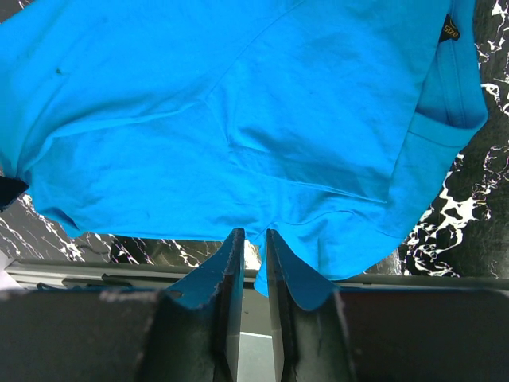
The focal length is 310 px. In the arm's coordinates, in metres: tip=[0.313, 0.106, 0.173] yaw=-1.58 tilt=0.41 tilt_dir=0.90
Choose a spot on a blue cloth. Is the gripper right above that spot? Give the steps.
Blue cloth: pixel (310, 119)
Spot straight below the gripper: (313, 118)
Gap right in the picture: about -0.003 m
Gap up in the picture: about -0.001 m
Picture right, in the arm's axes = (cos(yaw), sin(yaw)) = (cos(-1.58), sin(-1.58)) = (-0.009, -1.000)
Picture up, in the arm's axes = (-sin(yaw), cos(yaw)) = (1.000, -0.009)
Move = gap right * picture right + gap up * picture up = -0.003 * (-0.009, -1.000) + (-0.001) * (1.000, -0.009) = (-0.001, 0.003) m
Target = tip + move = (0.313, 0.106) + (-0.001, 0.003) = (0.312, 0.109) m
Distance to move = sqrt((-0.001)^2 + 0.003^2) = 0.003 m
Lined up (within 0.02 m)? 0.003 < 0.02, so yes
